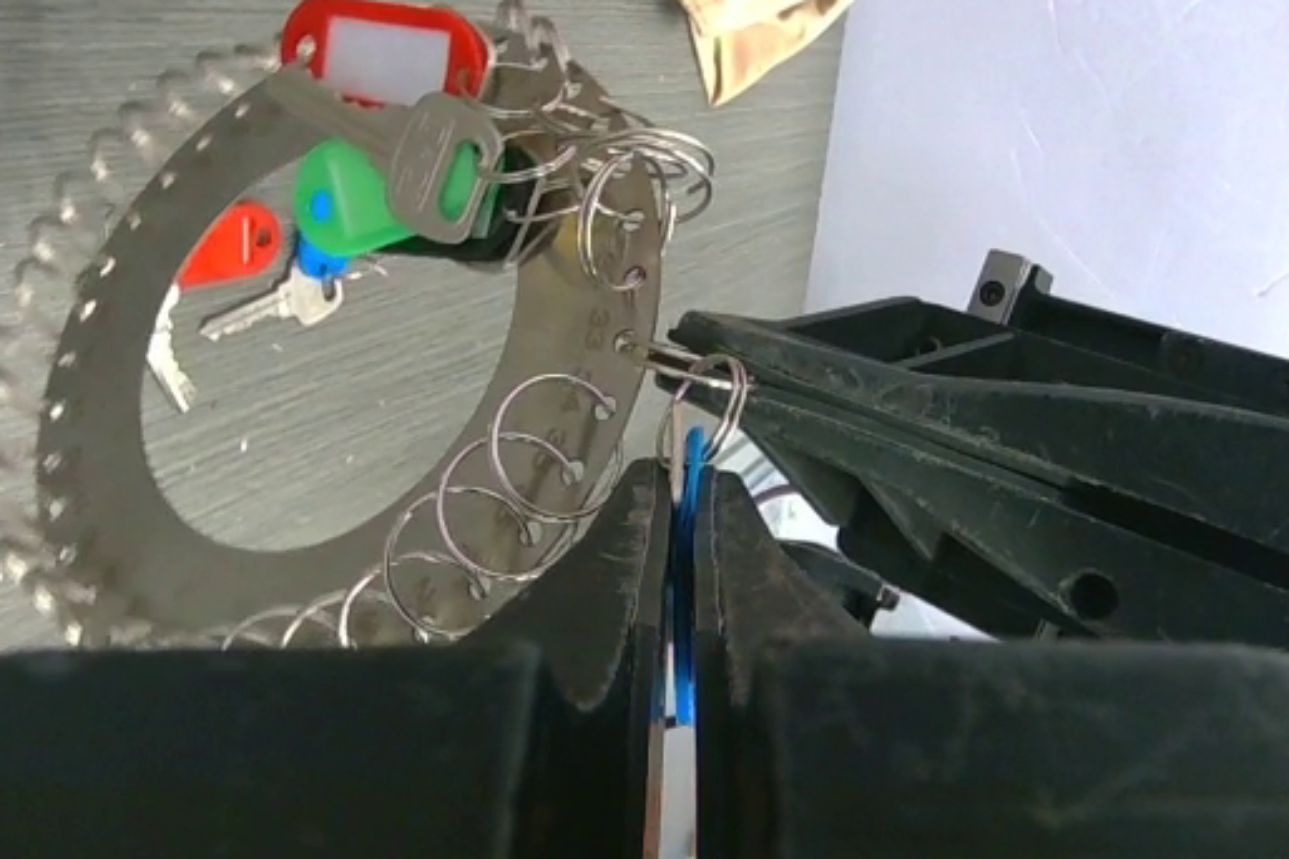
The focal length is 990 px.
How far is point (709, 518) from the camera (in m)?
0.115
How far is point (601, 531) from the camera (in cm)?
11.0
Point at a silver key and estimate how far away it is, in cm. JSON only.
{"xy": [305, 300], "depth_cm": 32.3}
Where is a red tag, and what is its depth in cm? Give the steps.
Pixel: (239, 244)
Edges: (200, 285), (273, 212)
Apparent size = √((273 - 200)² + (285 - 212)²) = 103 px
Actual size ≈ 3.1 cm
Distance from the camera = focal length × actual size / apparent size = 990 × 3.1 / 103 = 29.8 cm
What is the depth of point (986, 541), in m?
0.166
